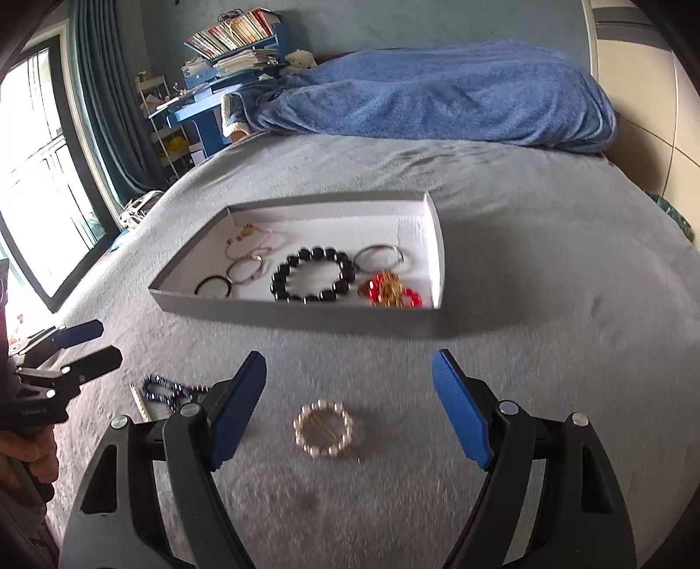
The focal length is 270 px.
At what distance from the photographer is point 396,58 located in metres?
0.73

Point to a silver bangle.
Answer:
(379,256)

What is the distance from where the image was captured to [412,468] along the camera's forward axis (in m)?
0.13

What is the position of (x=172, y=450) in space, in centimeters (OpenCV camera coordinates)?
(-4.6, 4.3, 5.0)

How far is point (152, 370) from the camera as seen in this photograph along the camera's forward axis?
0.20 meters

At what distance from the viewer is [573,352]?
0.15 m

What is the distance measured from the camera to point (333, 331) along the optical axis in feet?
0.69

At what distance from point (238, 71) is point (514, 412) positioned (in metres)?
1.39

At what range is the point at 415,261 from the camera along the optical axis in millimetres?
259

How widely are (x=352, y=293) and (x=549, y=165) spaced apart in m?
0.59

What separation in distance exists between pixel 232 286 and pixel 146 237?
0.32 metres

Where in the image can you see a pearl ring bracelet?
(324,431)

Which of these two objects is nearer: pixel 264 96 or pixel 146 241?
pixel 146 241

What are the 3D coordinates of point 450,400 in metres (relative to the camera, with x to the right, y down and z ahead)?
(0.039, 0.043, 0.090)

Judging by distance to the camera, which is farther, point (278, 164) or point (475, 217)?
point (278, 164)

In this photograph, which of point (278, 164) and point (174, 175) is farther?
point (174, 175)

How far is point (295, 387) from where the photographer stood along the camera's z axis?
182 millimetres

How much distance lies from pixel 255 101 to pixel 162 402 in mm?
1026

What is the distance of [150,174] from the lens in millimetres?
1481
